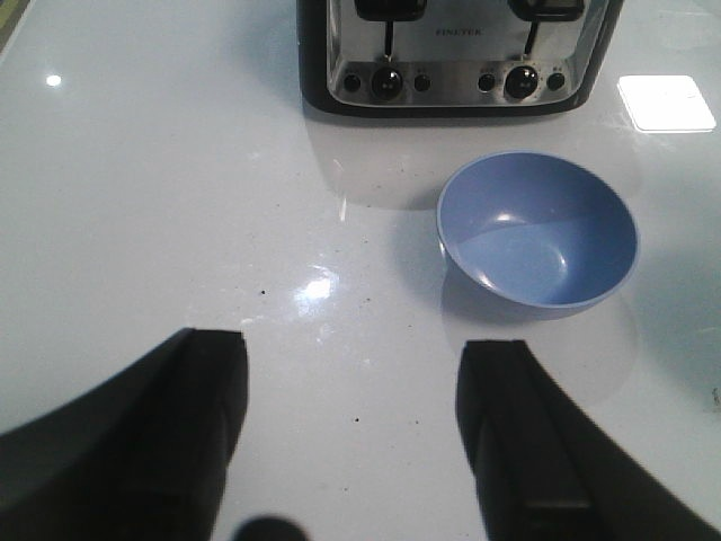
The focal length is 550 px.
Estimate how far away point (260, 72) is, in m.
0.559
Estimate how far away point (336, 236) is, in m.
0.439
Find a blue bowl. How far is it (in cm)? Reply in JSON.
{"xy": [534, 228], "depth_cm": 43.5}
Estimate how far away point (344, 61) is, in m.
0.465
